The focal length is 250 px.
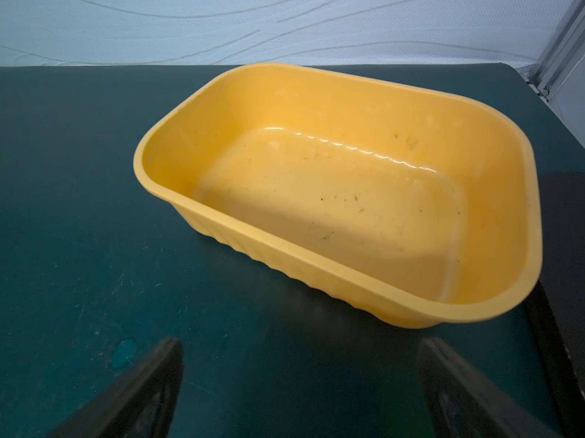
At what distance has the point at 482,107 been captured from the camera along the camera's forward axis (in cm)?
18.3

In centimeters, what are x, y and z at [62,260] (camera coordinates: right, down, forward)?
(-18.7, 3.1, 20.2)

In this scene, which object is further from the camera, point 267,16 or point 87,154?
point 267,16

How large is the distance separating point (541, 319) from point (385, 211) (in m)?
0.115

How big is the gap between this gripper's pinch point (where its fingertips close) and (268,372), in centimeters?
6.7

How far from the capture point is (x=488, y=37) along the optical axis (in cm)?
32.8

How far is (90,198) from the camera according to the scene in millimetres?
240

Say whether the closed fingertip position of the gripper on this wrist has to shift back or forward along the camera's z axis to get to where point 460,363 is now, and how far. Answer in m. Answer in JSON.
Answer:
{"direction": "back", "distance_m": 0.017}

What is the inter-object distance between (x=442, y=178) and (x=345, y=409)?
194 millimetres

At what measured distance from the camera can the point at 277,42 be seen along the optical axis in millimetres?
374

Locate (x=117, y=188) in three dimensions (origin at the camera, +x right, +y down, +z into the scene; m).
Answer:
(-0.174, -0.029, 0.247)

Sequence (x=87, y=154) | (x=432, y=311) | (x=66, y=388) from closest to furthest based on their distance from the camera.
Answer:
1. (x=432, y=311)
2. (x=66, y=388)
3. (x=87, y=154)

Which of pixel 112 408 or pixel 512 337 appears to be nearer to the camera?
pixel 112 408

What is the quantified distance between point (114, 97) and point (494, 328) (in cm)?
49.2

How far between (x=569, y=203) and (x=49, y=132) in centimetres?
54.2

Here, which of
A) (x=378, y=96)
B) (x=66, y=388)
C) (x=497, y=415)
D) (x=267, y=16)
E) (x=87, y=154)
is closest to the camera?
(x=497, y=415)

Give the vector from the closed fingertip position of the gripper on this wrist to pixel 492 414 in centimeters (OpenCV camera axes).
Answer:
(4.9, -0.2, -3.3)

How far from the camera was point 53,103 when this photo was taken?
355 mm

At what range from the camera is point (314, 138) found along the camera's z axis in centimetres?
26.8

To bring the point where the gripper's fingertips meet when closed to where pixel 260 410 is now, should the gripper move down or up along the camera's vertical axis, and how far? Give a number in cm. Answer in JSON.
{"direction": "down", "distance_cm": 5.1}

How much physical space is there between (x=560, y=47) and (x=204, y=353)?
51.3cm

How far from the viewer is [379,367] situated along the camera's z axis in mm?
149

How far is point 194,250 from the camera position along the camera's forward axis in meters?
0.202

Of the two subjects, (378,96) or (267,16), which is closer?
(378,96)

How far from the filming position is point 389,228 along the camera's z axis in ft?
0.668

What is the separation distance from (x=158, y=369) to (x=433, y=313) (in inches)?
4.33

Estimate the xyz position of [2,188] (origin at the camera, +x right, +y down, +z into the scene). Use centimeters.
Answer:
(-29.5, -2.9, 25.2)
